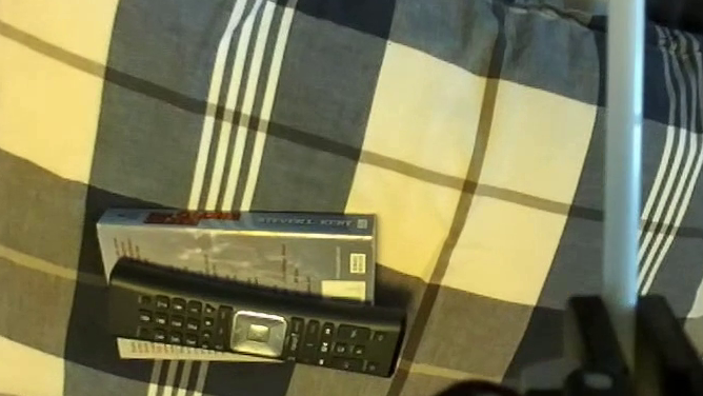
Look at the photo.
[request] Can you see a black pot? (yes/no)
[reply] No.
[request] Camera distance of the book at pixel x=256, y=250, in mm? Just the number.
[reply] 513
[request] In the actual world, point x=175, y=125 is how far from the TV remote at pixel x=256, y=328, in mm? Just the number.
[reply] 135
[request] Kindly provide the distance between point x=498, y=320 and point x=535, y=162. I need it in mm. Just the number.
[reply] 121
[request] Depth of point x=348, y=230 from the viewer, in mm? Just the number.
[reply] 511
